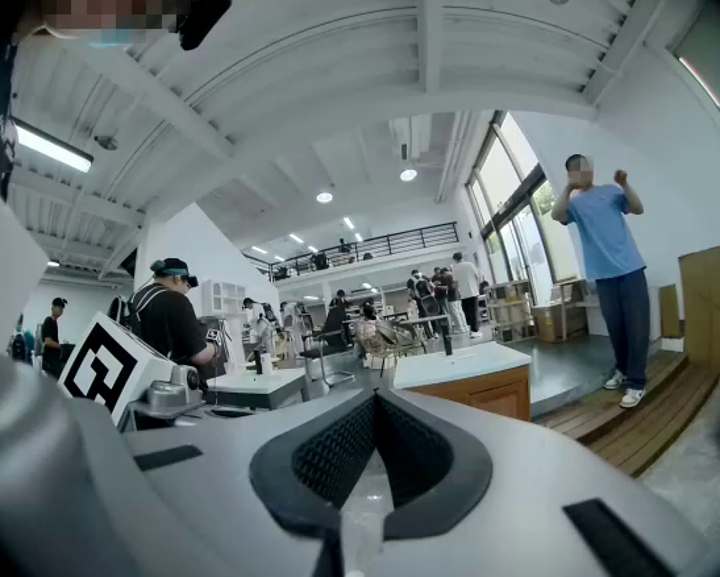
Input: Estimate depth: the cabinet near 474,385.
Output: It's roughly 0.68 metres from the lens.
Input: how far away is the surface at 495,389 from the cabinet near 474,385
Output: They're about 0.10 metres apart.
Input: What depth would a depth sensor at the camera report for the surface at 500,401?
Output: 0.65 metres.
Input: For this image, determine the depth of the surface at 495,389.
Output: Somewhere near 0.66 metres.
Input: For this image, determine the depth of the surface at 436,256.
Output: Approximately 6.20 metres.
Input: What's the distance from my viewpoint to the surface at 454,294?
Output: I'd estimate 4.14 metres.
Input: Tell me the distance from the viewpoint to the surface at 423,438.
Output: Around 0.07 metres.
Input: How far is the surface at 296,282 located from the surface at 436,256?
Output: Roughly 4.89 metres.
